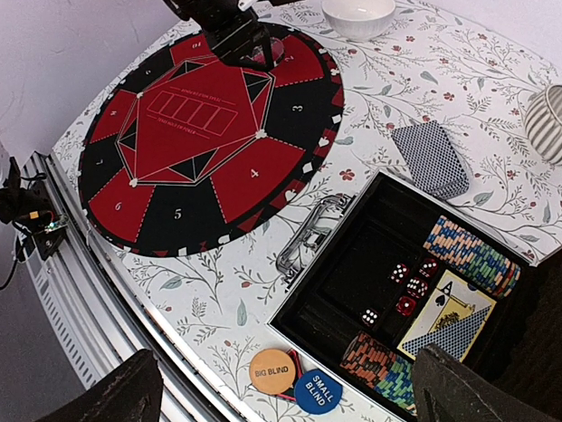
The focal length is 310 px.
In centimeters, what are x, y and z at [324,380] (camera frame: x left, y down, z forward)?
(-4.3, 16.8, 27.3)

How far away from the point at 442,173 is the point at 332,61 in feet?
0.832

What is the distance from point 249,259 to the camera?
0.349m

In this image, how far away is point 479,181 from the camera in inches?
12.61

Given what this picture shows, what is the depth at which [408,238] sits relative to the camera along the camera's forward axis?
307 mm

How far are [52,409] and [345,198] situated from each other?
0.531 m

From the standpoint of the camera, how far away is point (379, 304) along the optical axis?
11.50 inches

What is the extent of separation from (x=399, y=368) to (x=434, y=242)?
12.2cm

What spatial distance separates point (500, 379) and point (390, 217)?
0.657 feet

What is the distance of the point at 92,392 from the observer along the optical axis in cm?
6.2

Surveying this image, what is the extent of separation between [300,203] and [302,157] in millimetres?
62

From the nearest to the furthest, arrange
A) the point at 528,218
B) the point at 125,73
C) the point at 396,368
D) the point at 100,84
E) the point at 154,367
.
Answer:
1. the point at 154,367
2. the point at 396,368
3. the point at 528,218
4. the point at 125,73
5. the point at 100,84

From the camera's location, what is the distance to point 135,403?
0.254 feet

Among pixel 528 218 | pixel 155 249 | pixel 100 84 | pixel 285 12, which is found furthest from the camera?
pixel 100 84

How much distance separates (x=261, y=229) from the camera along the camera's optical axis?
0.360 metres

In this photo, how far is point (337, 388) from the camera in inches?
10.59

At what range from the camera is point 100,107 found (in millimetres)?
546

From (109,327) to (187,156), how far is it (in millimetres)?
265

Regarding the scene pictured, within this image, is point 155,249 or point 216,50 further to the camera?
point 155,249

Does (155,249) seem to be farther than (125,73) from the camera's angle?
No

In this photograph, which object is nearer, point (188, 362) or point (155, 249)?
point (188, 362)

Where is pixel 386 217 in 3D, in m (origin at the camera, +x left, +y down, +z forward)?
(-0.112, 0.007, 0.315)

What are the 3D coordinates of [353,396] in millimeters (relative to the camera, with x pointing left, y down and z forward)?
(-72, 186, 266)
